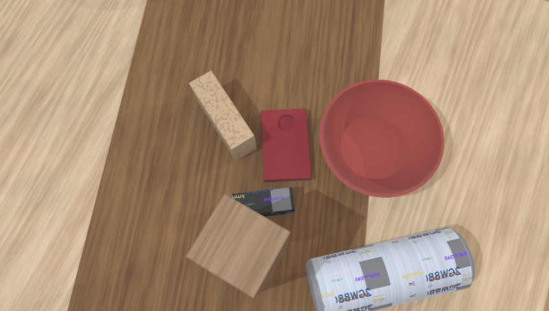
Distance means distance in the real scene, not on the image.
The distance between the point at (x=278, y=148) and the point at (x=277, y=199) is 2.1 inches.
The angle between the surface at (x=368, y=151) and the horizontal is 0 deg.
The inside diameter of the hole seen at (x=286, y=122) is 0.7 inches.
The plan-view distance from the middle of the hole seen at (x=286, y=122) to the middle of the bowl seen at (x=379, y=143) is 3.5 inches.
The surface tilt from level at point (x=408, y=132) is 45 deg.
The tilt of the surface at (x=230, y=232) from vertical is 90 deg.
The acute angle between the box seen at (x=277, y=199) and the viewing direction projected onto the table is 86 deg.
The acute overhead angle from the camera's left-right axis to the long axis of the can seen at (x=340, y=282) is 13 deg.
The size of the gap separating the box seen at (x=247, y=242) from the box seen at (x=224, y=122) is 2.3 inches.
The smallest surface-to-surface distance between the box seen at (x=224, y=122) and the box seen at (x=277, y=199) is 1.4 inches.
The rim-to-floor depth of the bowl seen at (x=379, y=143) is 1.3 inches.
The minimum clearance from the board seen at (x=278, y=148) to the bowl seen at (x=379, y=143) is 0.8 inches.
